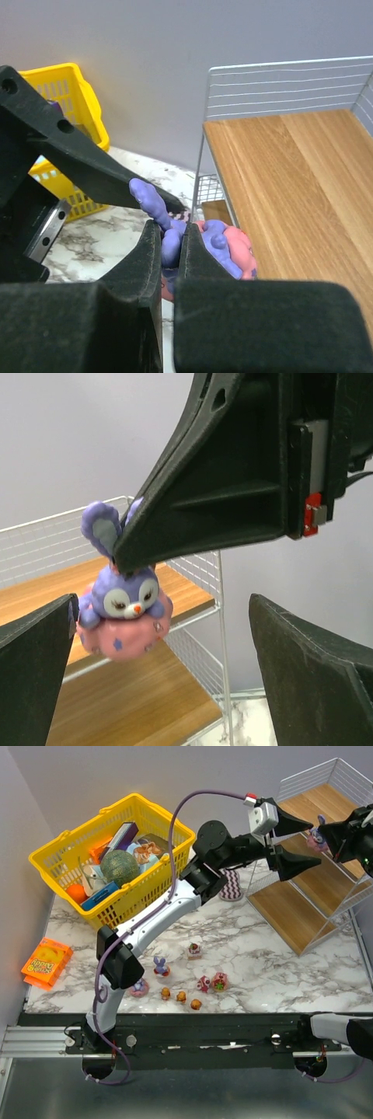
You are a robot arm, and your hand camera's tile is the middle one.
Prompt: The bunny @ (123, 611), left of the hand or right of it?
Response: left

